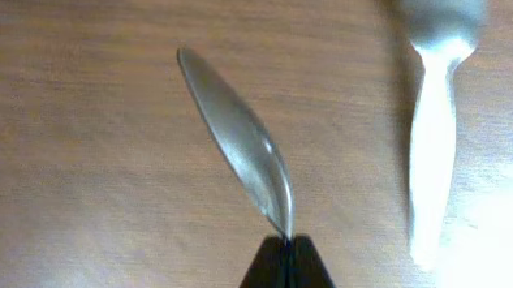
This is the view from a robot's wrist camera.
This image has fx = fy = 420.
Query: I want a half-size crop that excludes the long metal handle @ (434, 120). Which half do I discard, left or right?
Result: right
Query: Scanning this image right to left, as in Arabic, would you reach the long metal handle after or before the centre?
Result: before
